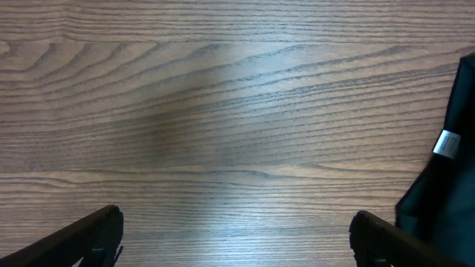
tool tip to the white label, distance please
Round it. I'd put it at 28 centimetres.
